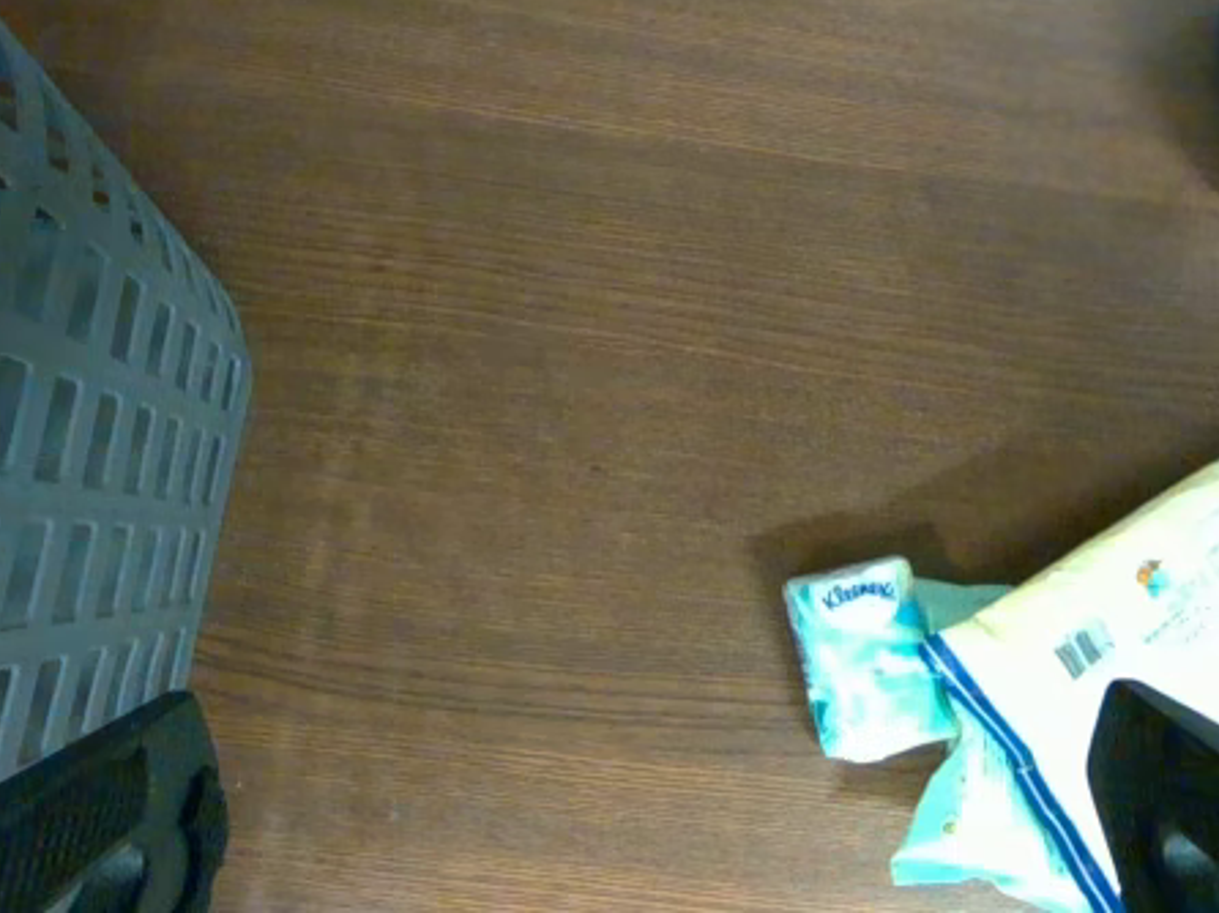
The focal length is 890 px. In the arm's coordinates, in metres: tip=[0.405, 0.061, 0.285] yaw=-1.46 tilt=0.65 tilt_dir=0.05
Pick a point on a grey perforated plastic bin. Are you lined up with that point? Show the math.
Grey perforated plastic bin: at (15, 362)
Where the gripper would land, going straight down: (627, 630)
Error right in the picture ≈ -0.147 m
Error up in the picture ≈ 0.068 m
Picture right, in the arm's axes = (cos(yaw), sin(yaw)) = (cos(-1.46), sin(-1.46)) = (0.111, -0.994)
Picture up, in the arm's axes = (-sin(yaw), cos(yaw)) = (0.994, 0.111)
Move = error right × picture right + error up × picture up = -0.147 × (0.111, -0.994) + 0.068 × (0.994, 0.111) = (0.051, 0.154) m
New position = tip + move = (0.405, 0.061) + (0.051, 0.154) = (0.456, 0.215) m
Length of the move = √(0.051² + 0.154²) = 0.162 m
Lined up (within 0.02 m)? 0.162 ≥ 0.02, so no
